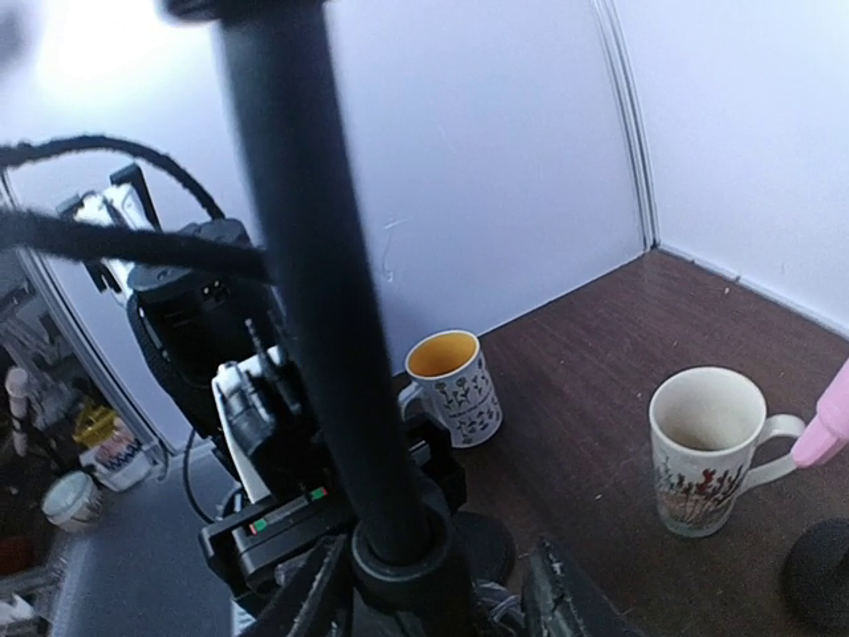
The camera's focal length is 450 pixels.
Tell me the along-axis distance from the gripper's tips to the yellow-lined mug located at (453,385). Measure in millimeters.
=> The yellow-lined mug located at (453,385): 343 millimeters.
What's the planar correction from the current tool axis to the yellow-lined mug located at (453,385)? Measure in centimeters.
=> It's 2 centimeters to the right and 17 centimeters down.
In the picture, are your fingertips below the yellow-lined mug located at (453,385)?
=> Yes.
